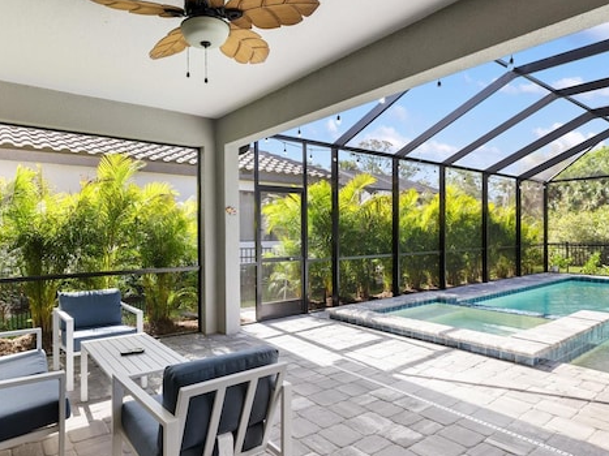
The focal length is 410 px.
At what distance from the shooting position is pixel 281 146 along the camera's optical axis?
6.57 metres

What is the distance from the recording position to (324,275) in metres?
7.12

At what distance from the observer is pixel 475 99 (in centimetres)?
641

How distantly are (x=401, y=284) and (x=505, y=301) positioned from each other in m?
2.28

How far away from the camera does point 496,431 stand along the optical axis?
2.96 meters

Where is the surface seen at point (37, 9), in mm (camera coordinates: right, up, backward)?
(-1894, 1545, -2774)

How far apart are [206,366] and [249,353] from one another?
0.81 ft

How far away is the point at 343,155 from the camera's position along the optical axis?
7.40 meters

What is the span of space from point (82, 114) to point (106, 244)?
5.07 feet

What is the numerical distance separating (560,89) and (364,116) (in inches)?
117

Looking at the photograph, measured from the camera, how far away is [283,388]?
206 cm

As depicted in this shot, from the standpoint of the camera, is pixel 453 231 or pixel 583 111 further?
pixel 453 231

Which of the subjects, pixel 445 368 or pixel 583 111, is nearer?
pixel 445 368

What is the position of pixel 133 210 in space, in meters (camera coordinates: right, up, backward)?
(-2.18, 0.22, -5.02)

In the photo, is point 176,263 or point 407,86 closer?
point 407,86

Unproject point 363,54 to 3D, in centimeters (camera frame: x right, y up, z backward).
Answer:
(50, 152, -368)

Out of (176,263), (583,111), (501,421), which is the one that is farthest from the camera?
(583,111)

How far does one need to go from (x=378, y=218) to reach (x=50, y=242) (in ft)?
18.5

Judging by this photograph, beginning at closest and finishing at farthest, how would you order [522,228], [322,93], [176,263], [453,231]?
[322,93] < [176,263] < [453,231] < [522,228]

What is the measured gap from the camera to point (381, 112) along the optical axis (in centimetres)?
629

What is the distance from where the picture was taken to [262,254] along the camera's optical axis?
6311 mm

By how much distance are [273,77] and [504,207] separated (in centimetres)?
879

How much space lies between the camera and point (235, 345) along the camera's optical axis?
497 cm
